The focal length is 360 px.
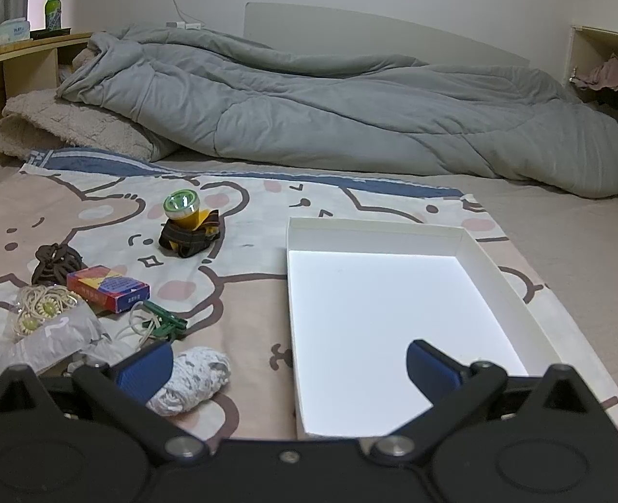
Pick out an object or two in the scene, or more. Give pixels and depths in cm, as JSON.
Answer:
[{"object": "white open box", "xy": [498, 286], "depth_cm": 42.4}, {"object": "crumpled paper ball", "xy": [191, 383], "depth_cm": 27.0}]

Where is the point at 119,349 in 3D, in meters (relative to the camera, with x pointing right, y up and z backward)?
(-0.179, -0.093, -0.299)

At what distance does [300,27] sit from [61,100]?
858 mm

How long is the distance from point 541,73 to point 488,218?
37.34 inches

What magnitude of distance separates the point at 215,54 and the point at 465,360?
0.987 meters

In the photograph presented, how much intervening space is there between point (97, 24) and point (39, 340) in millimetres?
1376

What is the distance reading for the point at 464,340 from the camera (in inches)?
15.10

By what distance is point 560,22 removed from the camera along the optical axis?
1.061 metres

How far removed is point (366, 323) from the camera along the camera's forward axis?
39.7cm

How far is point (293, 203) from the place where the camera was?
607 mm

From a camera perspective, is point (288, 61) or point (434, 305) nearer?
point (434, 305)

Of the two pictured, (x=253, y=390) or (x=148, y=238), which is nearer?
(x=253, y=390)

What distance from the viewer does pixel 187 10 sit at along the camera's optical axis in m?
1.063

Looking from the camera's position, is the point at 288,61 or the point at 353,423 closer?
the point at 353,423

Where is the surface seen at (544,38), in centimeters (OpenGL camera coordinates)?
(103.8, 92.3, -111.5)

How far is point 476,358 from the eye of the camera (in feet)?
1.178

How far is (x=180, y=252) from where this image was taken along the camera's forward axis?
47.8 centimetres

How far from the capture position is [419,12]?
43.34 inches
